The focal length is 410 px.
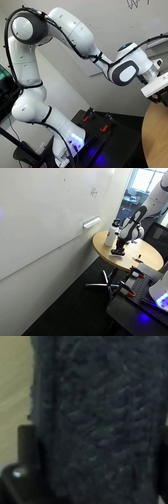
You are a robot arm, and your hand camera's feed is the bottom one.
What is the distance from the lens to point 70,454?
0.503 ft

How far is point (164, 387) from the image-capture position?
15.0 cm

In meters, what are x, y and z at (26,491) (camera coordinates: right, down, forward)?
(-0.016, 0.020, 0.113)

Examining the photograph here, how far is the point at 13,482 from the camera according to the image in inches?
4.64

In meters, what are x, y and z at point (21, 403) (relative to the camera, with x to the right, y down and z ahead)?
(-0.031, -0.008, 0.198)

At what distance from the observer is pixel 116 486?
6.25 inches

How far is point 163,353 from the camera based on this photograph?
14.5 centimetres

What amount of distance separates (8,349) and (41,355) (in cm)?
5.2

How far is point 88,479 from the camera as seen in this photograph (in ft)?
0.515

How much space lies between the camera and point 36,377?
14.9 centimetres

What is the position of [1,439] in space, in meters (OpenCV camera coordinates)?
(-0.042, 0.010, 0.205)

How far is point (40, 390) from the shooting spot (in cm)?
14.6

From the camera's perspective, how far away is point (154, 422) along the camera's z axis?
153mm
